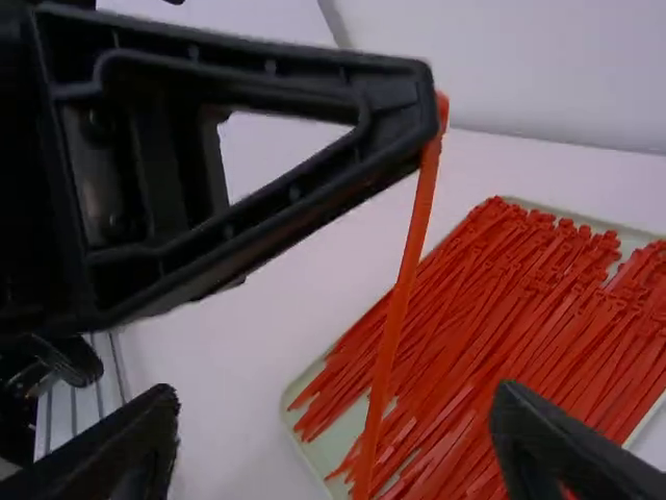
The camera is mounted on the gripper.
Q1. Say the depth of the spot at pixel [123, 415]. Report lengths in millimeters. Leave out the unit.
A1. 75

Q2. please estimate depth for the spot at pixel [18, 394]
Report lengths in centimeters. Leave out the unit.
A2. 63

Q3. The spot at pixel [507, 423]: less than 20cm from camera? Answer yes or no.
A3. yes

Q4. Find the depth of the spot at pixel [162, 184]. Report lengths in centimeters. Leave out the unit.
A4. 9

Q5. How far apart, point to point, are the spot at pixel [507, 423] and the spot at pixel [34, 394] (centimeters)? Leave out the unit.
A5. 75

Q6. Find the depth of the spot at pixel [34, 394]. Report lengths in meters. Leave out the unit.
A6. 0.62

